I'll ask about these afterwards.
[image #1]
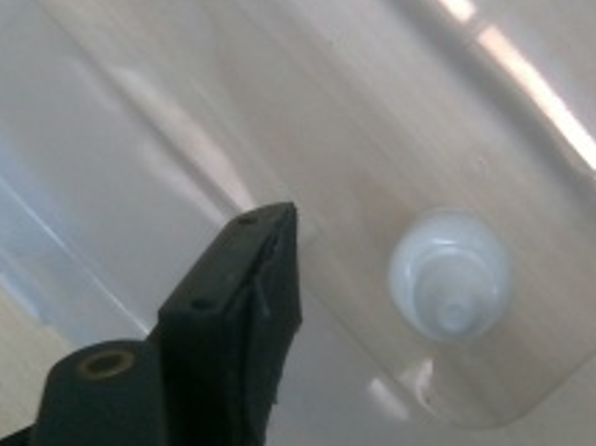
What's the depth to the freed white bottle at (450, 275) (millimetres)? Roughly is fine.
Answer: ~130 millimeters
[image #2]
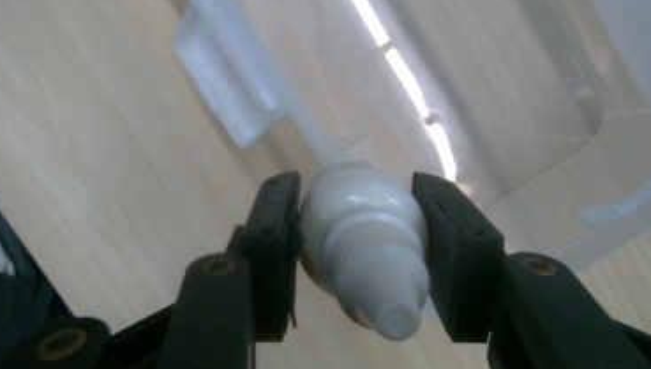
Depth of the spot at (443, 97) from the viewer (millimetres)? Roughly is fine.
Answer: ~260 millimeters
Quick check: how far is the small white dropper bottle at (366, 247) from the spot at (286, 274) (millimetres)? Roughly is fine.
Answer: ~17 millimeters
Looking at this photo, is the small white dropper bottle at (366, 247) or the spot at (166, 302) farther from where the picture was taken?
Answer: the spot at (166, 302)
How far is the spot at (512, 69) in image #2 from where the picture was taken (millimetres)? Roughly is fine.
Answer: ~259 millimeters
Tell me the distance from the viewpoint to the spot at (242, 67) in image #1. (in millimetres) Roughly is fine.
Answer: ~203 millimeters
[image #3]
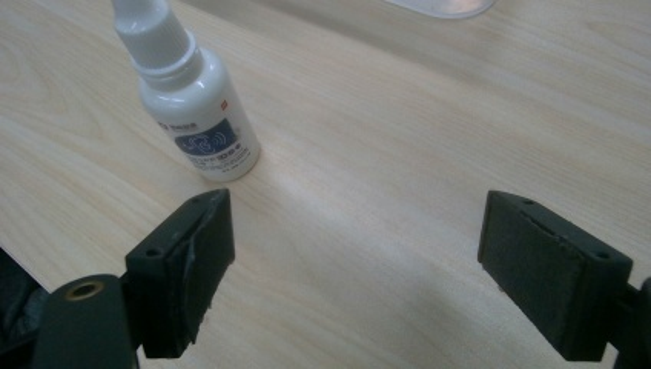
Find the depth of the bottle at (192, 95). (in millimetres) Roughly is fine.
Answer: ~103 millimeters
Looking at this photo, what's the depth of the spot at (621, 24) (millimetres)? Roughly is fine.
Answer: ~175 millimeters
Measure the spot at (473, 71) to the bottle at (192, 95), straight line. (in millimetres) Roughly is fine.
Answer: ~135 millimeters
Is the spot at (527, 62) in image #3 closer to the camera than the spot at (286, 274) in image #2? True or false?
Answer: false
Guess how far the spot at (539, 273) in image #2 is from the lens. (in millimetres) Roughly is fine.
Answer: ~67 millimeters
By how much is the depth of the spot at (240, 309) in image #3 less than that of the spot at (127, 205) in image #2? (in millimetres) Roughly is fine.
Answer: 140 millimeters
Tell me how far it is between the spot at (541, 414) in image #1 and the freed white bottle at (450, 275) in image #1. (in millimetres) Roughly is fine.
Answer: ~97 millimeters
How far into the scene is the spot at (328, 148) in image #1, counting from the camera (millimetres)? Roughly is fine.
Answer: ~200 millimeters
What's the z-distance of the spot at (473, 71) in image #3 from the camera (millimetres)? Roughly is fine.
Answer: ~167 millimeters
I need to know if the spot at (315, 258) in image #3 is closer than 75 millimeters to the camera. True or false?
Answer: false
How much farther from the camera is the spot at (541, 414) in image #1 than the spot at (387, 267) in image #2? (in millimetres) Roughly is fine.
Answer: 125 millimeters
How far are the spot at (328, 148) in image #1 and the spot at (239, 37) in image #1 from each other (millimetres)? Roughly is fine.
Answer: ~46 millimeters
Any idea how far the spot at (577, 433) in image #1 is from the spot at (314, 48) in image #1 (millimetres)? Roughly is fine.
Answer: ~156 millimeters
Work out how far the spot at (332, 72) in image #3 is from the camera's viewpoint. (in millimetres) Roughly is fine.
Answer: ~172 millimeters
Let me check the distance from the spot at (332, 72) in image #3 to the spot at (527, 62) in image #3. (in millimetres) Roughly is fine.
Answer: ~99 millimeters
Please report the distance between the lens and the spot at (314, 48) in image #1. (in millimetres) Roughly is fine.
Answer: ~197 millimeters
